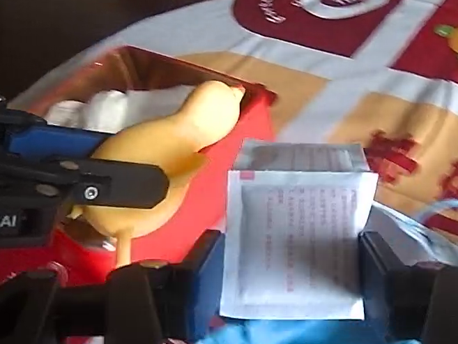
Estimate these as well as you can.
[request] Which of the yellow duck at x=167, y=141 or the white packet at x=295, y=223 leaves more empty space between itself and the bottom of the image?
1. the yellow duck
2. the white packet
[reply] 1.
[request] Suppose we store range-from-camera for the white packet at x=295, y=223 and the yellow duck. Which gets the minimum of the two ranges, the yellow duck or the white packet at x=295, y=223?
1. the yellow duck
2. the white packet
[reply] 2.
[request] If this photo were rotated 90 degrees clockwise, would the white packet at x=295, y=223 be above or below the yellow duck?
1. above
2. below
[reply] 2.
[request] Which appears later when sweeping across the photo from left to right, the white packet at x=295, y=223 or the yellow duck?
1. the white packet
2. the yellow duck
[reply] 1.
